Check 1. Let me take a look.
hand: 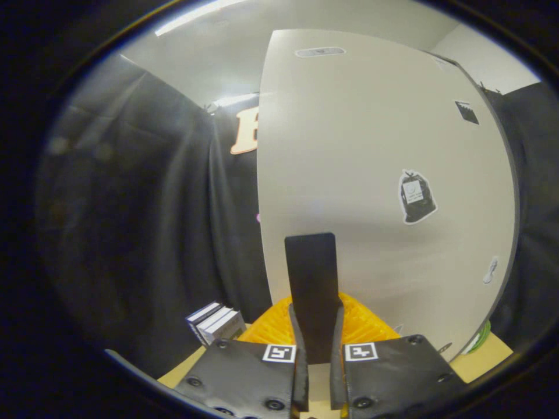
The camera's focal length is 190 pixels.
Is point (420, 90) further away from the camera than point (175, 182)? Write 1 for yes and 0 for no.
0
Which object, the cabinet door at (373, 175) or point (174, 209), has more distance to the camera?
Point (174, 209)
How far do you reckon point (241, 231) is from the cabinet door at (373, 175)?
81.1 cm
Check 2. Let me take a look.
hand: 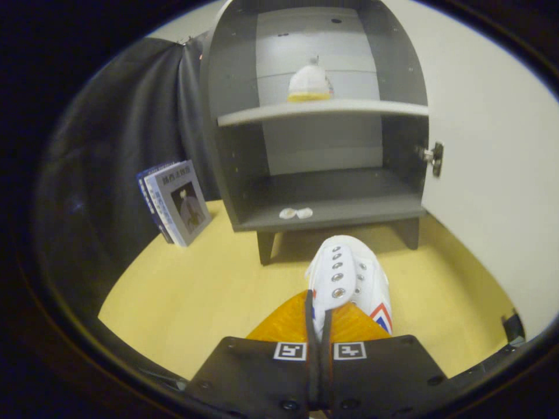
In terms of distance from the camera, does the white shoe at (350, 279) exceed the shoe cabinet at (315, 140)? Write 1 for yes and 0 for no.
0
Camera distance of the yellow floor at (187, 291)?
37.8 cm
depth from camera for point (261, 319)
29.2 cm
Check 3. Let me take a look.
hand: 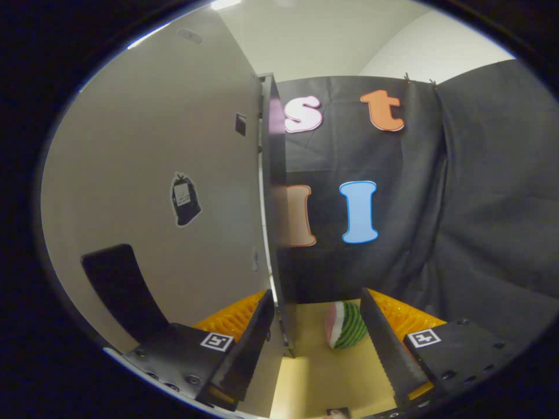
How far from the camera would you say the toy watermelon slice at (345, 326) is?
50.1 cm
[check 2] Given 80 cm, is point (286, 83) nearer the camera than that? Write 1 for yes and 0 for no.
1
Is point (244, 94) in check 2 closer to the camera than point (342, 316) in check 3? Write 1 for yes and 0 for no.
1
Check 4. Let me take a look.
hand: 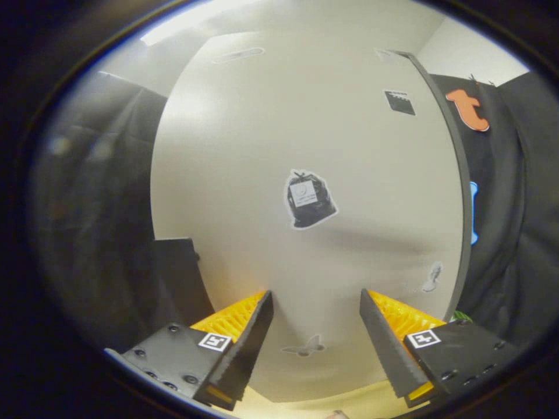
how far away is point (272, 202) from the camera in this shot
16.3 cm
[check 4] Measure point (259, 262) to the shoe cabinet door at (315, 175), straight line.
10.0 cm
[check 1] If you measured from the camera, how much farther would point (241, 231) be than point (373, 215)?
75.1 cm
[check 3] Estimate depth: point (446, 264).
56.9 cm
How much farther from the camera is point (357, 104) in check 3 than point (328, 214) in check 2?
40.5 cm
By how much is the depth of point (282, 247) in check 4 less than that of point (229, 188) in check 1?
79.2 cm
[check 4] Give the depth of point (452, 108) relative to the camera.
44.9 cm
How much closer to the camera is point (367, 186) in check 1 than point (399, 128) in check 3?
52.4 cm
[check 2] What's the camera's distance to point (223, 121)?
26.5 cm
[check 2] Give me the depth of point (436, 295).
22.3 cm
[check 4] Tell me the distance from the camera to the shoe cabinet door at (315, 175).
16.4 cm
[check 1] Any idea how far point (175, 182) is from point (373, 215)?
84.0 cm
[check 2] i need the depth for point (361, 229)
45.4 cm
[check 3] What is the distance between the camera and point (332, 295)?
86.9 cm
